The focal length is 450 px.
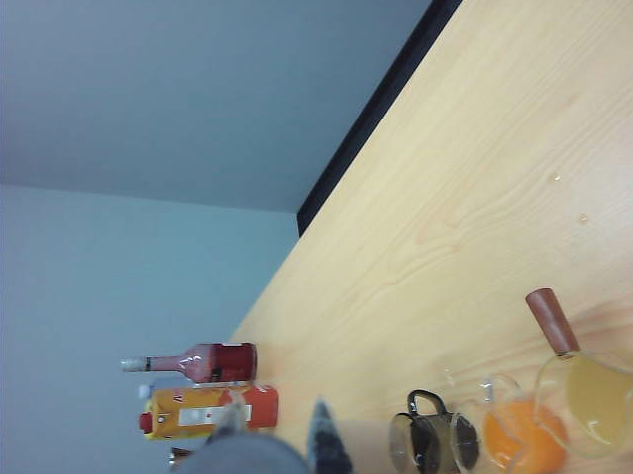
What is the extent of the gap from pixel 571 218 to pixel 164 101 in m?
1.867

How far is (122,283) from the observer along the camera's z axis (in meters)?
2.234

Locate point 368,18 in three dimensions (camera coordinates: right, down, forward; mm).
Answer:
(195, -821, 1704)

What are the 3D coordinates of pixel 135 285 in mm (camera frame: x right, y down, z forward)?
(-894, 238, 2255)

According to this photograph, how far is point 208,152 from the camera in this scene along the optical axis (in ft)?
7.358

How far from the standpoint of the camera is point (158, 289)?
228.8cm

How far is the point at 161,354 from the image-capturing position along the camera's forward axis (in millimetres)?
2145

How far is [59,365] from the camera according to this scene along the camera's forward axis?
1.960 m

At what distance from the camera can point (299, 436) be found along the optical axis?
0.791 meters

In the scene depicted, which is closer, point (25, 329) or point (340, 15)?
point (340, 15)

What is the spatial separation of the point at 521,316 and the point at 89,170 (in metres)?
2.294

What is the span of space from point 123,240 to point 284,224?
3.016ft

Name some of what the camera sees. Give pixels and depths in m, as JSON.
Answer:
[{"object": "carton", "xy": [212, 410], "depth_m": 0.837}, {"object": "red bottle", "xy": [195, 361], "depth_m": 1.004}]

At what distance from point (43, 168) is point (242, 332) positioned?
1.576 m

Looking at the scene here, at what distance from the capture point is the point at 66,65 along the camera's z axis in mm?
1704

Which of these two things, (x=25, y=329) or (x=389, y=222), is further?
(x=25, y=329)

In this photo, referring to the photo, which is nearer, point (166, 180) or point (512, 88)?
point (512, 88)

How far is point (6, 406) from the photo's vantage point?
5.973 ft
